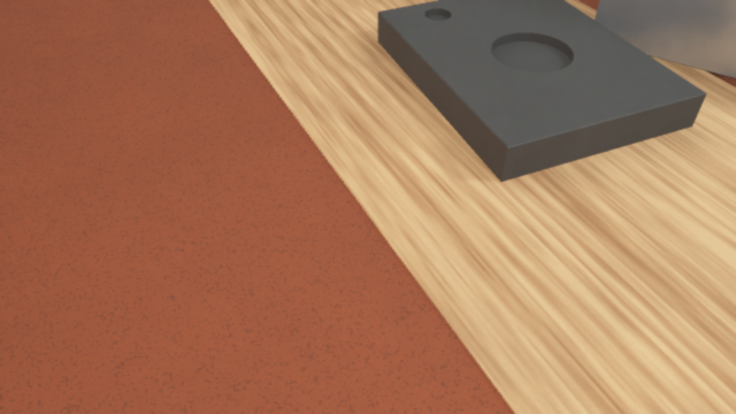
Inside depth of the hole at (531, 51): 0.5 cm
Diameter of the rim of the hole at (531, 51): 4.1 cm
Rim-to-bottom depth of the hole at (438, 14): 0.4 cm
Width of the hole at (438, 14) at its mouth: 1.5 cm
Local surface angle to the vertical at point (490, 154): 0 deg
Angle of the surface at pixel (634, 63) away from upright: 90 deg
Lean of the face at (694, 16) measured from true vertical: 0 deg
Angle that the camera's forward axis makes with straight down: 47 deg
